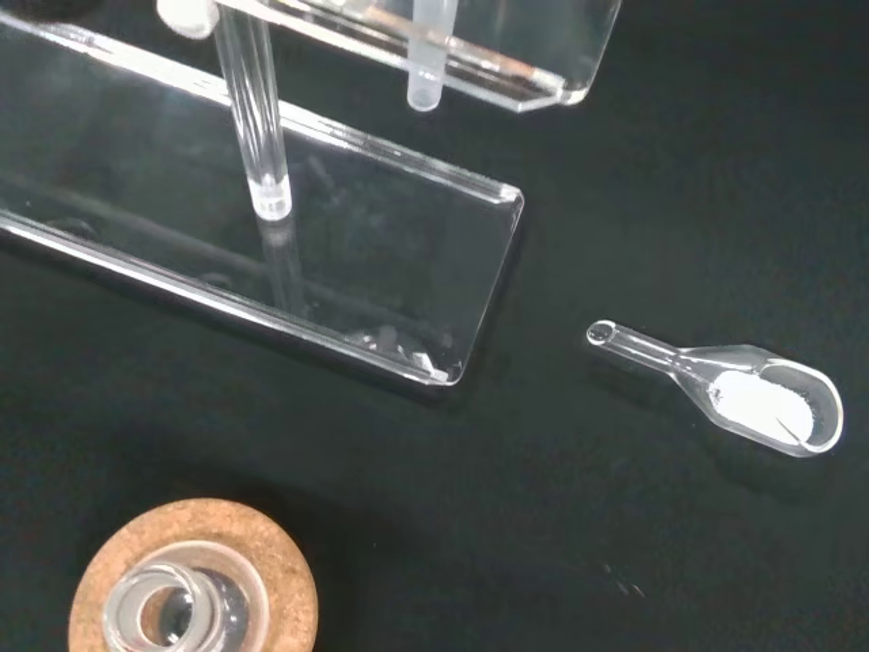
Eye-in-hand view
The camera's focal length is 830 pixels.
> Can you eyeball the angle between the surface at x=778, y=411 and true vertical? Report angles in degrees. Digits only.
76
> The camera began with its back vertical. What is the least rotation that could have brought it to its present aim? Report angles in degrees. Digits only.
70
